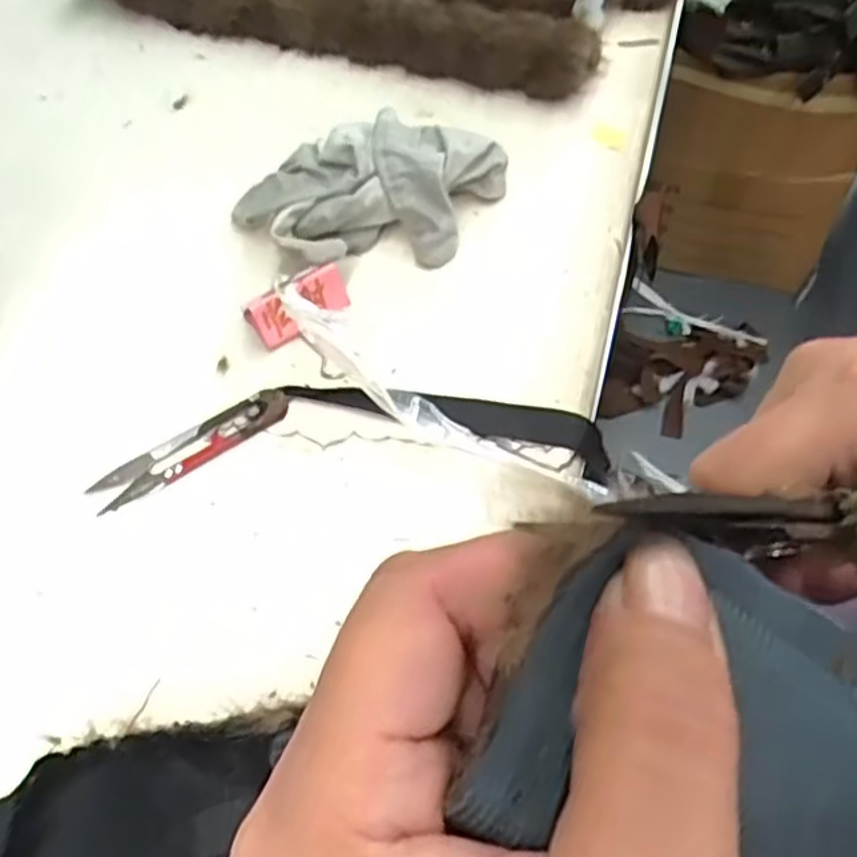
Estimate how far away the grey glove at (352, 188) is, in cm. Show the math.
Opposite edges: (250, 188), (504, 196)
Real size ≈ 14.0 cm
Apparent size = sqrt((504 - 250)^2 + (196 - 188)^2) = 254 px
Focal length ≈ 810 px
Depth = focal length * real size / apparent size = 810 * 14.0 / 254 = 44.6 cm
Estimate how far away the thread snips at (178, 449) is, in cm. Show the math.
Opposite edges: (87, 494), (281, 391)
Real size ≈ 10.5 cm
Apparent size = sqrt((281 - 87)^2 + (494 - 391)^2) = 220 px
Depth = focal length * real size / apparent size = 810 * 10.5 / 220 = 38.7 cm
